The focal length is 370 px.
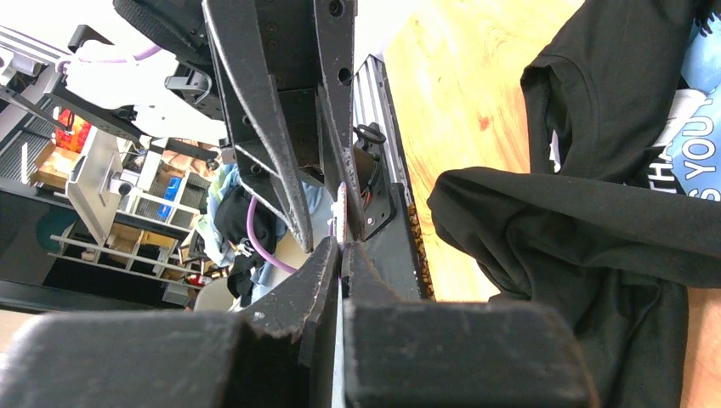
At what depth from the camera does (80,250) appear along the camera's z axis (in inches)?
163.67

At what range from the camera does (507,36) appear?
15.43 inches

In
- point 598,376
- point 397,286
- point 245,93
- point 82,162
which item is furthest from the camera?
point 82,162

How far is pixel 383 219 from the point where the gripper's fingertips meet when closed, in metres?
0.318

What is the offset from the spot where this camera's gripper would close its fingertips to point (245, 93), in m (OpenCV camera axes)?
(-0.044, -0.066, 0.012)

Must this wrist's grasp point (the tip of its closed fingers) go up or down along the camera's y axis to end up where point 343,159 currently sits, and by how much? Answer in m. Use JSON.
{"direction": "up", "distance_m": 0.038}

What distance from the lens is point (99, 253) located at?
4.185 meters

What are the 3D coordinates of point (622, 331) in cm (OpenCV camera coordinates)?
(14.7, 7.2, 20.0)

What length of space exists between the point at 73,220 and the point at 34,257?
540 mm

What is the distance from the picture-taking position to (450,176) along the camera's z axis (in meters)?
0.220

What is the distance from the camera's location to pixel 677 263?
18.1 centimetres

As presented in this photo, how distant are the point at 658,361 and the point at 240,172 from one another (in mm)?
245

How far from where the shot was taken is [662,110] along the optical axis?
0.220 meters

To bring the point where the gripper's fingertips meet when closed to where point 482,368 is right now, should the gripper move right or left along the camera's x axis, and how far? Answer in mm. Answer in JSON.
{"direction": "right", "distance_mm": 17}

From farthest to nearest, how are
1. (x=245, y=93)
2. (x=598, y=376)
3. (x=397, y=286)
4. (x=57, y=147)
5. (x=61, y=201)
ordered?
1. (x=61, y=201)
2. (x=57, y=147)
3. (x=397, y=286)
4. (x=598, y=376)
5. (x=245, y=93)

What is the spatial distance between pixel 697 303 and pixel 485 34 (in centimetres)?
34.6

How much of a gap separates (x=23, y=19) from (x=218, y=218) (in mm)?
473

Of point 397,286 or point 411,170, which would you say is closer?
point 397,286

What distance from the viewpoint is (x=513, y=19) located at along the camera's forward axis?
392 mm

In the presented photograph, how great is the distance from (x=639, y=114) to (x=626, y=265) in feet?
0.324

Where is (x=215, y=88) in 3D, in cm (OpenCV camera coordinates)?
(-11.8, -9.4, 30.3)

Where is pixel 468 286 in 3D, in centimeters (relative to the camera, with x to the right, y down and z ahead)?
(9.8, 7.4, 32.2)

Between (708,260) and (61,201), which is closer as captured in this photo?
(708,260)

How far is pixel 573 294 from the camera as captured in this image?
0.212 metres

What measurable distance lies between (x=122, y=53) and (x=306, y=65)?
29.6 cm

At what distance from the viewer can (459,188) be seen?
22.0 cm

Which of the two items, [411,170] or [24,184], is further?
[24,184]
